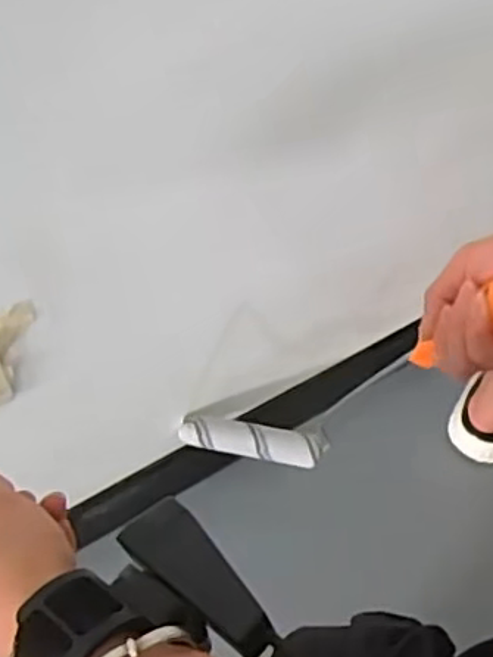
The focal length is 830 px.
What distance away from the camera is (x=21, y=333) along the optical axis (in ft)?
2.20

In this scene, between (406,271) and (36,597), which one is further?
(406,271)

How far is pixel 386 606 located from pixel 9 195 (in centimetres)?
65.9

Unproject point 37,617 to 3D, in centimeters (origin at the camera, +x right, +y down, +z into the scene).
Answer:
(-7.3, 10.2, 29.1)

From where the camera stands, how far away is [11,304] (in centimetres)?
64.8

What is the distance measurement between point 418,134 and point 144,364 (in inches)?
13.33

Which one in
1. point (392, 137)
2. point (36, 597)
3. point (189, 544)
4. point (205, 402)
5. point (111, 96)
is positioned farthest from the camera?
point (205, 402)

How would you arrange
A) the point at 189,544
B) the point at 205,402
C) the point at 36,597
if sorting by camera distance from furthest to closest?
the point at 205,402
the point at 189,544
the point at 36,597

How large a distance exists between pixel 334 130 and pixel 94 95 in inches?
8.59

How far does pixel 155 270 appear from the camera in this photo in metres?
0.72

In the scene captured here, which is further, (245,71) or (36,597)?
(245,71)

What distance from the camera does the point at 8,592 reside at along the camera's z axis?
0.30m

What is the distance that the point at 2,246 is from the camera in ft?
2.04

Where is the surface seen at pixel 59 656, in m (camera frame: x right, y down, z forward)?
(-0.064, 0.112, 0.281)

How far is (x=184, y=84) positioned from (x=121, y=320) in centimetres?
20.7

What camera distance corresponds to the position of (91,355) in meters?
0.74

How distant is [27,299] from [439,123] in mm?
426

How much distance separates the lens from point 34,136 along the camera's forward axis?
23.51 inches

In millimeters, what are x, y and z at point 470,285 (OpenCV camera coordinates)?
(129, -25, 477)

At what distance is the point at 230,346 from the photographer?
0.85 metres

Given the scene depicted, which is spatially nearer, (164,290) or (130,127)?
(130,127)

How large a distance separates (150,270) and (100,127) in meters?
0.14

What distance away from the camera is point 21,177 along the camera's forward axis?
60.5 centimetres
